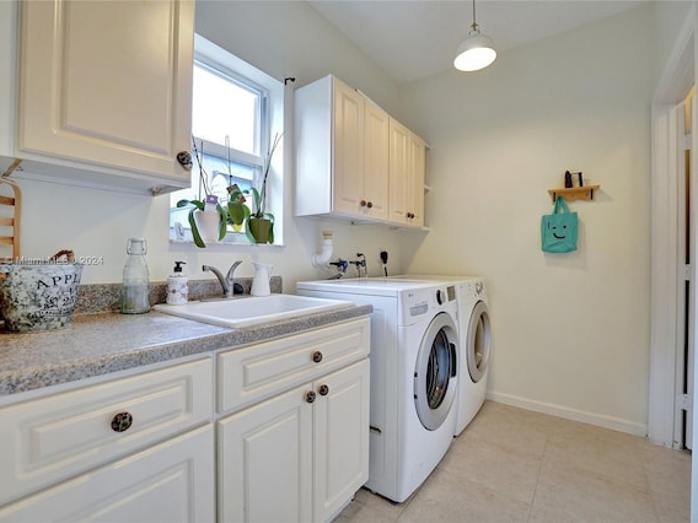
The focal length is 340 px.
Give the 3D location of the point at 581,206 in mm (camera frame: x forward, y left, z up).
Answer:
(2313, -1562, 368)

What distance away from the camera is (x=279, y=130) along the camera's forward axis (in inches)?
75.2

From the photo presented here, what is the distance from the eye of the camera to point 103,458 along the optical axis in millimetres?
664

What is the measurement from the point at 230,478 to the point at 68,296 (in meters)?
0.67

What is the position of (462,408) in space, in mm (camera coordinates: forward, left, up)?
(2077, -690, -896)

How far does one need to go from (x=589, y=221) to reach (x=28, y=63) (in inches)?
111

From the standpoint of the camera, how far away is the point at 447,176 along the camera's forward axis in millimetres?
2810

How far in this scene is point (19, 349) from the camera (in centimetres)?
70

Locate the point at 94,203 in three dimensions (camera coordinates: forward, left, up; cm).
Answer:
(118, 91, 21)

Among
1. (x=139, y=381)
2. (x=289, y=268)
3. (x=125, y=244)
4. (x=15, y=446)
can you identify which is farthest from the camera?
(x=289, y=268)

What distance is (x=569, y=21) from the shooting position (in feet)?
7.45

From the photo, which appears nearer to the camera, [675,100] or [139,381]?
[139,381]

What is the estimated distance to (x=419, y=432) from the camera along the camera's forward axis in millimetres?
1579

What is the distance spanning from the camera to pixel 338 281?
6.41ft

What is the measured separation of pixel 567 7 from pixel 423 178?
1339mm

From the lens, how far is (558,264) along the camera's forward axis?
239 centimetres

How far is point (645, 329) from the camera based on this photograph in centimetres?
214

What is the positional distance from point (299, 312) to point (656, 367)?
2253 mm

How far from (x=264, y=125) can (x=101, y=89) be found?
1.09 m

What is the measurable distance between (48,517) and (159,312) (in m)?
0.69

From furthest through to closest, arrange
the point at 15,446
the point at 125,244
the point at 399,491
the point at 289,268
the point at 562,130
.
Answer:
the point at 562,130, the point at 289,268, the point at 399,491, the point at 125,244, the point at 15,446

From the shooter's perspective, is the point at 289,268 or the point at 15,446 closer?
the point at 15,446

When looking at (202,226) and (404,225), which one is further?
(404,225)
